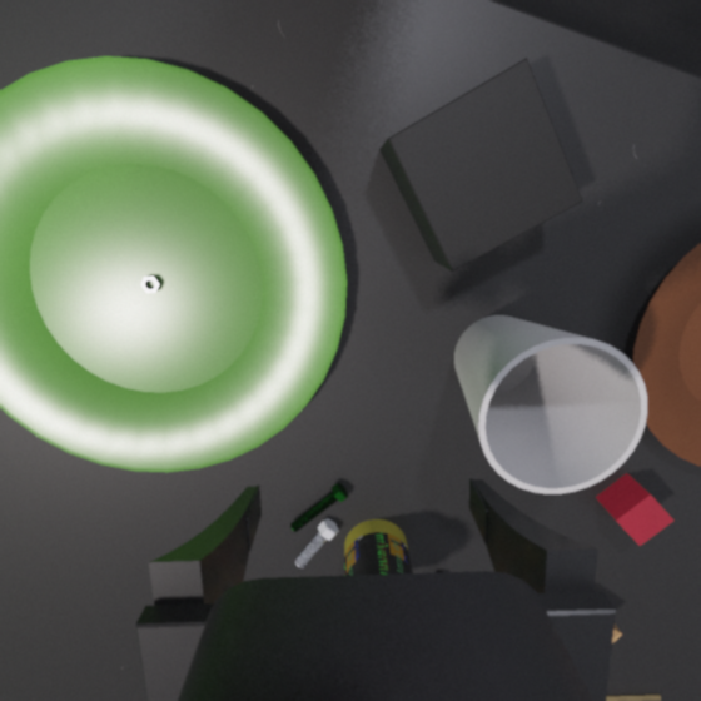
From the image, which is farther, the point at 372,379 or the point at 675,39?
the point at 675,39

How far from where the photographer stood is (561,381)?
0.989 feet

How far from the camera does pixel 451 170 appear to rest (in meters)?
0.253

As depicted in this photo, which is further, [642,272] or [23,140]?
[642,272]

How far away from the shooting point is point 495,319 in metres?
0.311

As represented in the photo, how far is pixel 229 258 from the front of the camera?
30.9 centimetres

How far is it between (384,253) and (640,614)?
357 millimetres

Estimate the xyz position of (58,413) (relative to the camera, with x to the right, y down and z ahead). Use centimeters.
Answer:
(-19.2, 4.1, 32.5)

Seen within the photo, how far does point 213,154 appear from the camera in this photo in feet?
0.941

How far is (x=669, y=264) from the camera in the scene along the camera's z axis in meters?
0.322

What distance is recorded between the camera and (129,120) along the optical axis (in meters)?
0.280

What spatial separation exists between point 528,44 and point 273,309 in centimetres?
21.5

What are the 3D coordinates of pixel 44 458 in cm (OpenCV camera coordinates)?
(-21.5, 7.6, 34.8)

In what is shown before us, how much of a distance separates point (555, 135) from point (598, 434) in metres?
0.155

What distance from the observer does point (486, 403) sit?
0.233m

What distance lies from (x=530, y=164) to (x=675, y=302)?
0.146 meters

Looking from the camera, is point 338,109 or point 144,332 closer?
point 338,109
